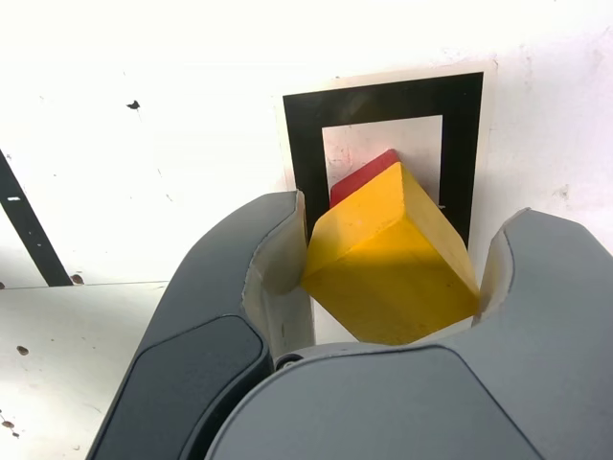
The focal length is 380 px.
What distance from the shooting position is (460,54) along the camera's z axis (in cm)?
17.4

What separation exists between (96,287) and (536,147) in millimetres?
289

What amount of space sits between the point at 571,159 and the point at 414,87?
0.092 m

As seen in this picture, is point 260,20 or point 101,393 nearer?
point 260,20

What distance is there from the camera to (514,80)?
0.177 m

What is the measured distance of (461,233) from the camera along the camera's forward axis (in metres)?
0.219

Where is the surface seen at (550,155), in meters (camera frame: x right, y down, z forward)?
(0.128, -0.039, 0.193)

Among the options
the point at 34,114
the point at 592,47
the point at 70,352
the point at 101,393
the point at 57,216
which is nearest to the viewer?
the point at 592,47

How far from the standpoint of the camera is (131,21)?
17.8 centimetres

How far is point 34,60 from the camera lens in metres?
0.191

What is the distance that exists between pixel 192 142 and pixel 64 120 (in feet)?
0.236

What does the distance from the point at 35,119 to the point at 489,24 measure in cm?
23.8

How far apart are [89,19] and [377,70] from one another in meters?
0.142

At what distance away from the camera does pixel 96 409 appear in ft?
1.100

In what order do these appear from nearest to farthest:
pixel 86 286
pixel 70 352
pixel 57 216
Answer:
pixel 57 216 → pixel 86 286 → pixel 70 352

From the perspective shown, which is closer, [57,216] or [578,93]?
[578,93]

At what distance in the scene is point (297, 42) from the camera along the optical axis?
17.7 cm

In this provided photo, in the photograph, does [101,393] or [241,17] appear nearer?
[241,17]

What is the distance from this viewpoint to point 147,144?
0.681ft

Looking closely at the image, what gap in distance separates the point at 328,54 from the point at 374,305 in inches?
4.92

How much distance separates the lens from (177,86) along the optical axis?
0.628ft

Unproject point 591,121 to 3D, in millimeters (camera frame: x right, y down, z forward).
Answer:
(142, -54, 183)

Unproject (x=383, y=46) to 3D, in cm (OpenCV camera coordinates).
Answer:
(3.8, -8.6, 17.5)
